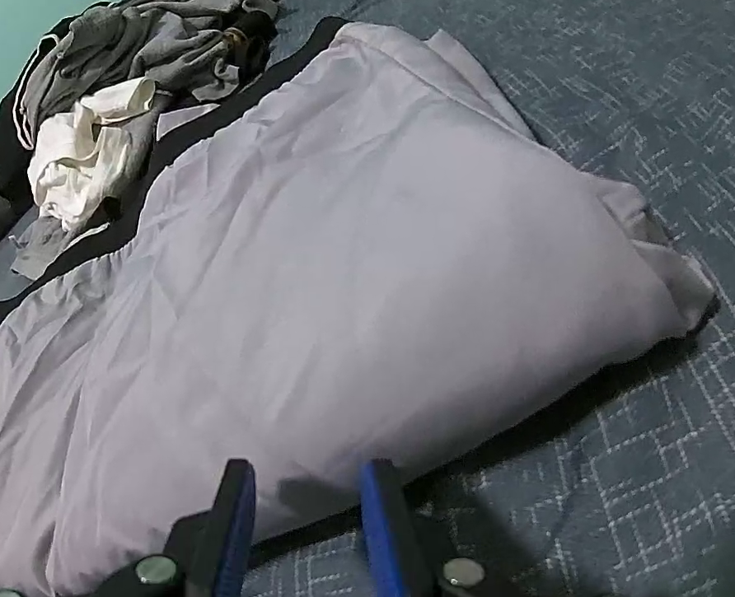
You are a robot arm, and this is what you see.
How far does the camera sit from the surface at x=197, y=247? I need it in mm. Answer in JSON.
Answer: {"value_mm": 214}
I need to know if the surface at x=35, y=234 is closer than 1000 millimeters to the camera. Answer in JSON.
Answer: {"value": true}
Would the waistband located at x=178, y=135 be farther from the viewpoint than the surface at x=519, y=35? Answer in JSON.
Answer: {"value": true}
